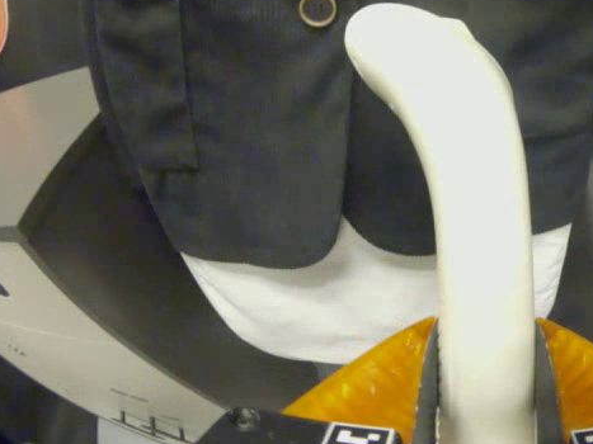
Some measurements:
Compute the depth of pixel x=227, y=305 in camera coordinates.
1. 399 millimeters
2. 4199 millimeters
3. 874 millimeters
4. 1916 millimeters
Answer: 1.
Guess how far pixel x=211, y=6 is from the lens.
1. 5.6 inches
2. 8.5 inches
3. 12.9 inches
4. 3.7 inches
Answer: 2.
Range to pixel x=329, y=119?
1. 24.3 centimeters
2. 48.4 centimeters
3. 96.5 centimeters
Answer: 1.
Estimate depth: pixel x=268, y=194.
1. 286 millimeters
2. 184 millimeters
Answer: 1.
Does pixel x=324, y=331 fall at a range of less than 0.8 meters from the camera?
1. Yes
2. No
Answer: 1.
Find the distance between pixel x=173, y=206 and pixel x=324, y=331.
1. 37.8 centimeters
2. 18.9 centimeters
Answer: 2.
